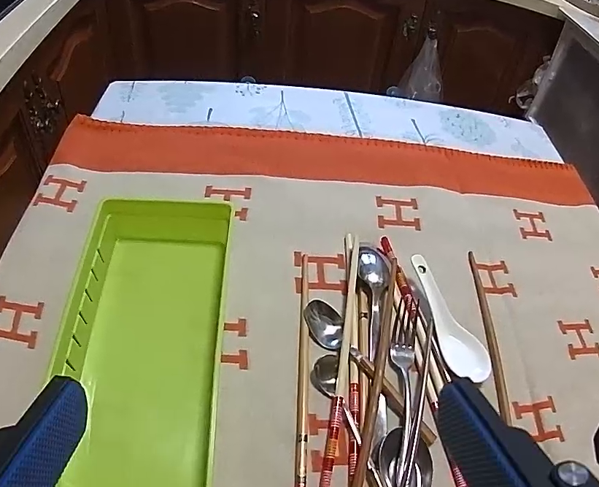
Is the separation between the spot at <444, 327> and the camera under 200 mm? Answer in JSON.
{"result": false}
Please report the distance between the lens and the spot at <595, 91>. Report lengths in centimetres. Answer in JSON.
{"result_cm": 81.8}
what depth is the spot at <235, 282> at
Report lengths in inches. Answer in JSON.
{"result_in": 14.9}
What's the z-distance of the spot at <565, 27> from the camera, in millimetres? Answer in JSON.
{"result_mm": 879}
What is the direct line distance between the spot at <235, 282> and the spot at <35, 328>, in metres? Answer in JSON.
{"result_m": 0.176}
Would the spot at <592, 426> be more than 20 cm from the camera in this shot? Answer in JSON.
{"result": true}
